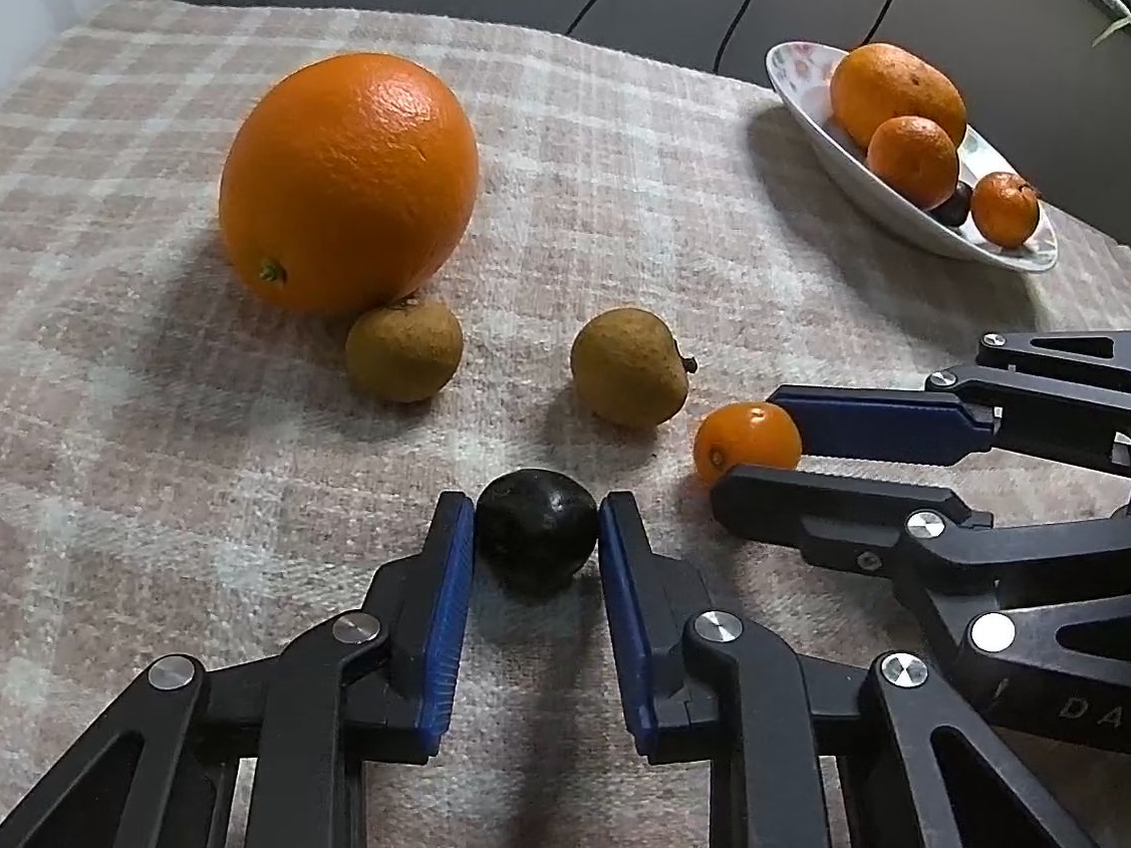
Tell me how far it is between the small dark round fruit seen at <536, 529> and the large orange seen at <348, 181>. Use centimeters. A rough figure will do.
about 8 centimeters

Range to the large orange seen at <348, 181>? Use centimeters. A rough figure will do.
about 12 centimeters

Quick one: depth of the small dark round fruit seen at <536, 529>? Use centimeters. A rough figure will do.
about 11 centimeters

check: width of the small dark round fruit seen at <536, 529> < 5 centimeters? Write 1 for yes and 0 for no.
1

